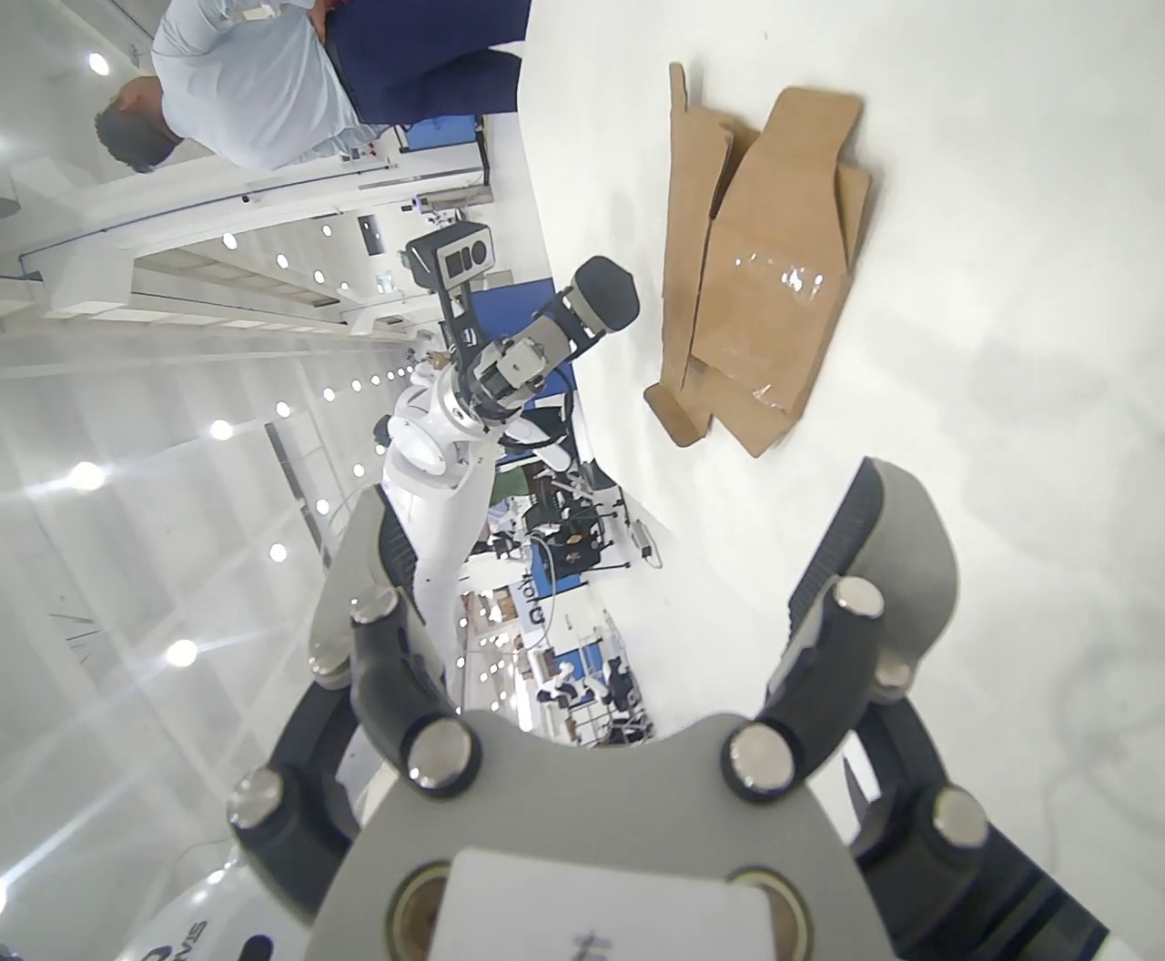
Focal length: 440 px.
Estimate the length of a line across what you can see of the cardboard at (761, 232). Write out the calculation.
Real size ≈ 16.6 cm
Opposite edges: (744, 447), (772, 111)
Apparent size = √((772 - 744)² + (447 - 111)²) = 337 px
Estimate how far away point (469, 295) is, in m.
0.38
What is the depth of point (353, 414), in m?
6.65
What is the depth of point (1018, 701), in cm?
15.1
